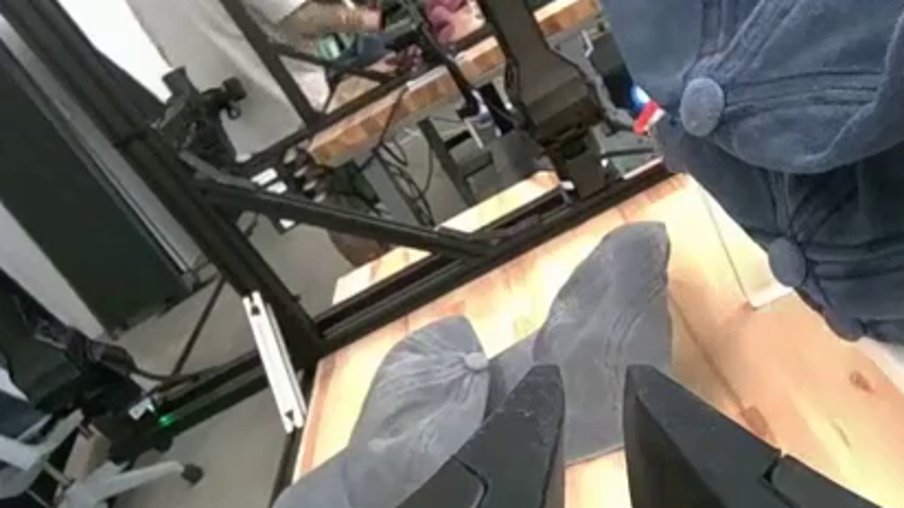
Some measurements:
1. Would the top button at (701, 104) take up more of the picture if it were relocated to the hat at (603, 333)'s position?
No
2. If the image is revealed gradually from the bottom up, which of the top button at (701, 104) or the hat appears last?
The top button
